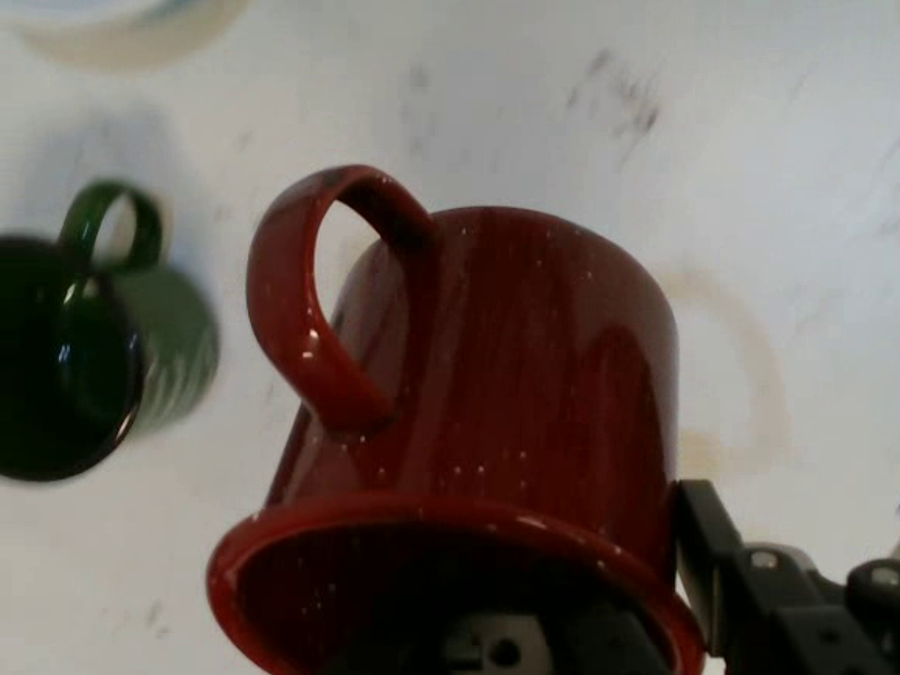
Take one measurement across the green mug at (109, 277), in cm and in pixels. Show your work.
Physical size ≈ 9.9 cm
Opposite edges: (109, 180), (109, 453)
Apparent size = 453 - 180 = 273 px
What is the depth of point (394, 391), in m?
0.145
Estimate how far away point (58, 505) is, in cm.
43.0
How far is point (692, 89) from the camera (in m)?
0.359
